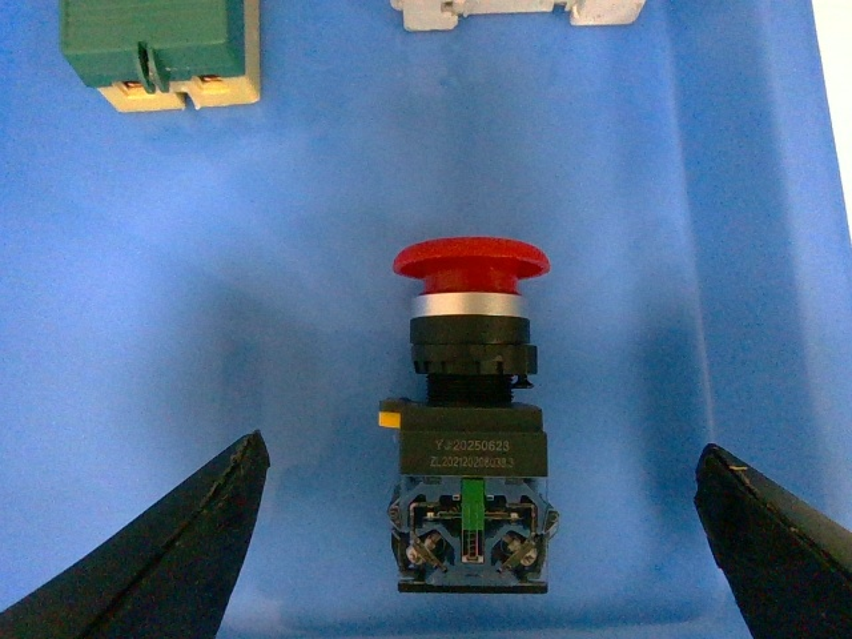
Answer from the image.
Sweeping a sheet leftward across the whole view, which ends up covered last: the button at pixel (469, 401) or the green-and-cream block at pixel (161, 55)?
The green-and-cream block.
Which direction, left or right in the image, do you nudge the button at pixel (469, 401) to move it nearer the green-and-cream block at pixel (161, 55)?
Left.
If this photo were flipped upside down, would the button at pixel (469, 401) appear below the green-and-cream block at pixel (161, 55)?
No.
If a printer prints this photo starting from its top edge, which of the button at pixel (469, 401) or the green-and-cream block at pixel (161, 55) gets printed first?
The green-and-cream block.
